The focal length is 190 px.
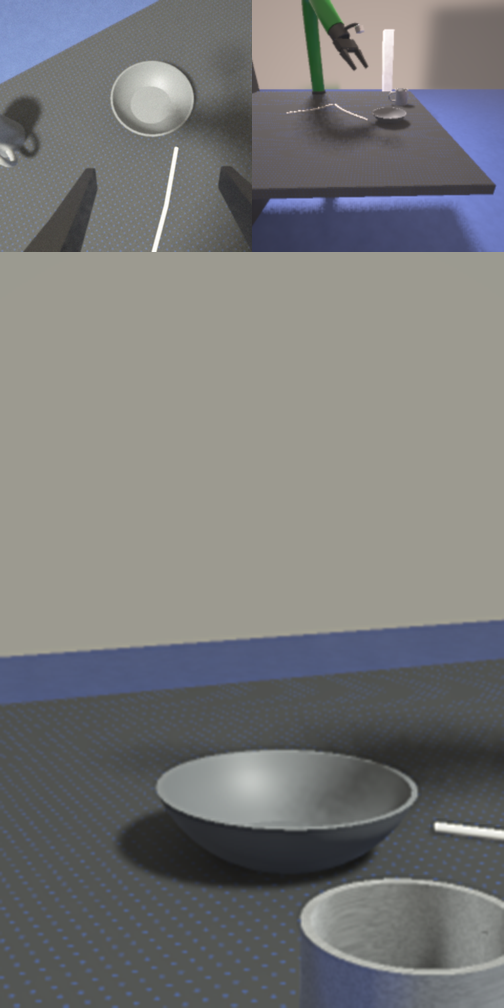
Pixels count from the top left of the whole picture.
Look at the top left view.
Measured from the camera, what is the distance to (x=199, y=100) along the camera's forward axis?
34.9 centimetres

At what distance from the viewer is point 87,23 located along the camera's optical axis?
4.693 ft

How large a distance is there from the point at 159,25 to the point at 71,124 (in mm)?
274

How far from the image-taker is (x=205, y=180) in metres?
0.308

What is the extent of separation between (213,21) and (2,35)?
158.6 centimetres

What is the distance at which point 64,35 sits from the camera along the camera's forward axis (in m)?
1.413

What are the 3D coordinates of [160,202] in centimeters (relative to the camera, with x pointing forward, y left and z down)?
(30.4, -5.5, 12.2)

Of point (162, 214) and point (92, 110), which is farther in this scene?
point (92, 110)

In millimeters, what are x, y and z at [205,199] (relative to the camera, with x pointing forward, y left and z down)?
(300, -125, 117)

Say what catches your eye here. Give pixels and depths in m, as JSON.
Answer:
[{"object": "bowl", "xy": [152, 98], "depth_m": 0.354}]

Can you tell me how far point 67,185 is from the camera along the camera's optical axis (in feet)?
1.066

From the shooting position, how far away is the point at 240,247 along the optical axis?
277 mm

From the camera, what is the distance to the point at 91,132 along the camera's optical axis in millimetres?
349

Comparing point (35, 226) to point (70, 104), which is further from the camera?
point (70, 104)

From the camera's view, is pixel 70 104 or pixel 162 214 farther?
pixel 70 104

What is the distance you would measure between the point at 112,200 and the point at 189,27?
1.216 ft

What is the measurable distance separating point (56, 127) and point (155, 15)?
313 millimetres

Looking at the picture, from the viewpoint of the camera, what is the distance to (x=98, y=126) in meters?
0.351
